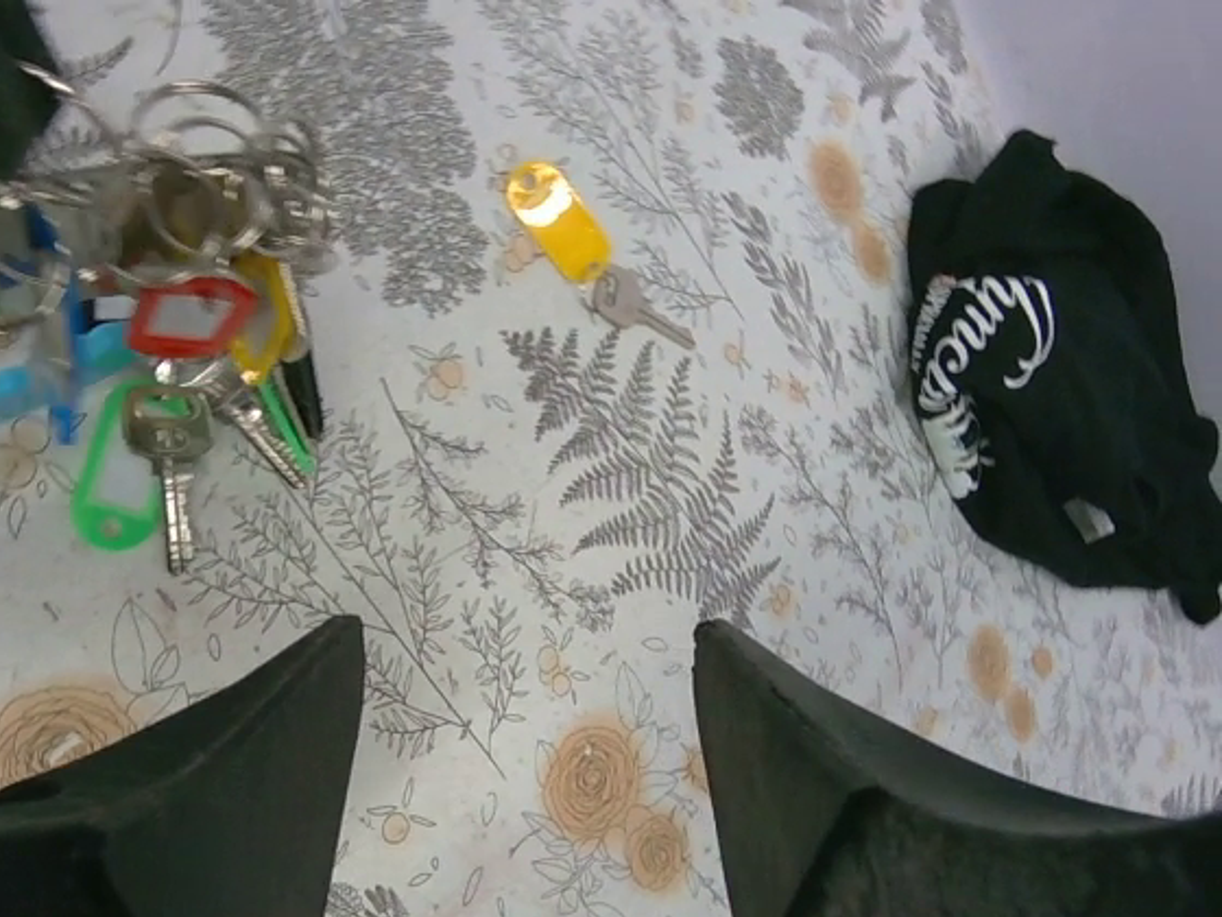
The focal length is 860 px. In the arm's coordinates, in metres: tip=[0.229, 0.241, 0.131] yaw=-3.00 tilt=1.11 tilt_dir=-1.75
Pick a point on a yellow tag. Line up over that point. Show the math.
Yellow tag: pixel (540, 195)
Spot straight below the gripper: (309, 646)
Offset right in the picture ≈ 0.078 m
Offset up in the picture ≈ 0.165 m
Picture right, in the arm's axes = (cos(yaw), sin(yaw)) = (cos(-3.00), sin(-3.00)) = (-0.990, -0.141)
Picture up, in the arm's axes = (-sin(yaw), cos(yaw)) = (0.141, -0.990)
Move = offset right × picture right + offset up × picture up = 0.078 × (-0.990, -0.141) + 0.165 × (0.141, -0.990) = (-0.054, -0.174) m
Target = tip + move = (0.229, 0.241) + (-0.054, -0.174) = (0.175, 0.067) m
Length of the move = √((-0.054)² + (-0.174)²) = 0.182 m
Lined up already (within 0.02 m)? 0.182 ≥ 0.02, so no
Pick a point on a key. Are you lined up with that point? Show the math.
Key: pixel (618, 295)
Spot straight below the gripper: (309, 646)
Offset right in the picture ≈ 0.116 m
Offset up in the picture ≈ 0.135 m
Picture right, in the arm's axes = (cos(yaw), sin(yaw)) = (cos(-3.00), sin(-3.00)) = (-0.990, -0.141)
Picture up, in the arm's axes = (-sin(yaw), cos(yaw)) = (0.141, -0.990)
Move = offset right × picture right + offset up × picture up = 0.116 × (-0.990, -0.141) + 0.135 × (0.141, -0.990) = (-0.096, -0.150) m
Target = tip + move = (0.229, 0.241) + (-0.096, -0.150) = (0.133, 0.091) m
Length of the move = √((-0.096)² + (-0.150)²) = 0.178 m
Lined up (within 0.02 m)? 0.178 ≥ 0.02, so no
